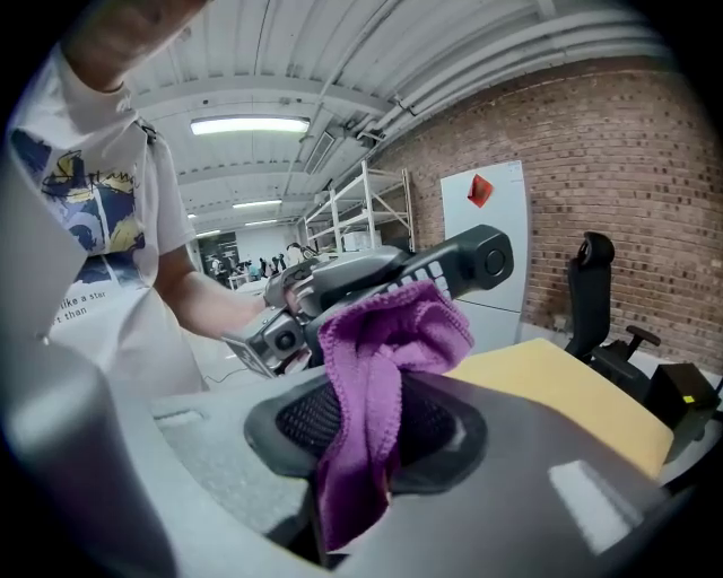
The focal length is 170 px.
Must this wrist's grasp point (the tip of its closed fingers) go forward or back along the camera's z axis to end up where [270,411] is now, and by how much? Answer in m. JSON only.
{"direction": "back", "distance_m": 0.050}

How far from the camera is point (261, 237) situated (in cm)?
485.7

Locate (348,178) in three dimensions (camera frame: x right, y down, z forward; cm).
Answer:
(-37.3, -211.5, 298.2)

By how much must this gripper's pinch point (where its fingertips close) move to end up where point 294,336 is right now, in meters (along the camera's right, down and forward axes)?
(-0.055, -0.011, 0.028)

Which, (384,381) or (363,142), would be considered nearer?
(384,381)

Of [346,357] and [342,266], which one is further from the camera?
[342,266]

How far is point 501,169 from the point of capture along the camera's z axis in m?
0.644

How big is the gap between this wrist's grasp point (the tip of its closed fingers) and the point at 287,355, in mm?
66

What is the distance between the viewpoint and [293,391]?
0.066m

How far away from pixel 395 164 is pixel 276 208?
4.135 m

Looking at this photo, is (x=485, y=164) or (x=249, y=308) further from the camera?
(x=485, y=164)

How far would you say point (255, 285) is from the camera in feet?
7.145

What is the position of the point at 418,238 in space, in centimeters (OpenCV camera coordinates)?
(61.4, -59.0, 197.4)

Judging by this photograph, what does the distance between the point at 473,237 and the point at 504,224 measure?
3.081ft

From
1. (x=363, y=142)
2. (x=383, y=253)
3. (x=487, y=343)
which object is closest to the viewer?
(x=383, y=253)

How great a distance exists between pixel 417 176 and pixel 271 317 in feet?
7.200

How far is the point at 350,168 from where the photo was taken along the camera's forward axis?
8.561 ft

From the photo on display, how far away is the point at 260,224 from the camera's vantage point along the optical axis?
477.3cm

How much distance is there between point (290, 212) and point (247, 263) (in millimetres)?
2088

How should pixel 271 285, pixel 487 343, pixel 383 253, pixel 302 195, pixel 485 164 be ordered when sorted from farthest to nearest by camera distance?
pixel 302 195 > pixel 485 164 > pixel 487 343 > pixel 271 285 > pixel 383 253

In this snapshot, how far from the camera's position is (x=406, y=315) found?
0.097m

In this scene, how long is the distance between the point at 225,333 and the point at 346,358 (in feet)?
0.421

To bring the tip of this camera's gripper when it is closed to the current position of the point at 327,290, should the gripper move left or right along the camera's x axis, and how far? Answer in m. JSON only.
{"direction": "left", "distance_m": 0.027}

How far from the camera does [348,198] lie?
2344 millimetres

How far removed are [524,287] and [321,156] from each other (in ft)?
9.465

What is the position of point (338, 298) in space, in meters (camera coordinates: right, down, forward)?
(-0.024, 0.009, 0.141)

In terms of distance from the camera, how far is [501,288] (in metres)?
0.832
